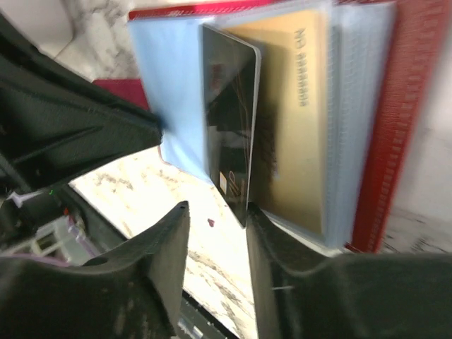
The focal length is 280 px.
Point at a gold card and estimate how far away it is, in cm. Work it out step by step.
Position in the image: (289, 152)
Edge pixels: (275, 17), (308, 230)
Apparent size = √((308 - 275)² + (230 - 17)²) = 216 px
True size ≈ 8.5 cm
Depth = focal length × true size / apparent size = 280 × 8.5 / 216 = 11.0 cm
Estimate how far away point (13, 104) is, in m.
0.139
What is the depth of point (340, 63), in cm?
8.4
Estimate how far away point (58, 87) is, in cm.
14.6
